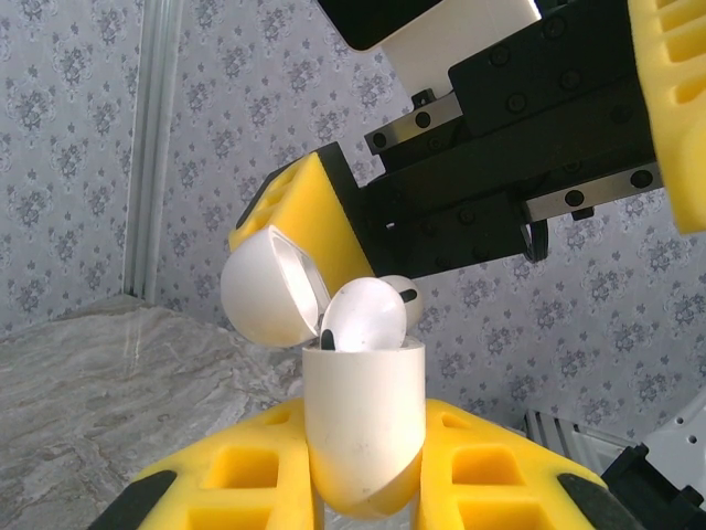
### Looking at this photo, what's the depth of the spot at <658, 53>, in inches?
2.9

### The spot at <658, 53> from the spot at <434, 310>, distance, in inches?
25.3

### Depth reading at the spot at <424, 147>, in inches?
6.6

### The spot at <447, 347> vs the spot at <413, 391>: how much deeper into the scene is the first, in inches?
25.2

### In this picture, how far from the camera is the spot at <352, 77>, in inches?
25.8

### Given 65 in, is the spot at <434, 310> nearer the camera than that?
yes

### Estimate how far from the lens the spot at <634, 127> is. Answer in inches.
5.0

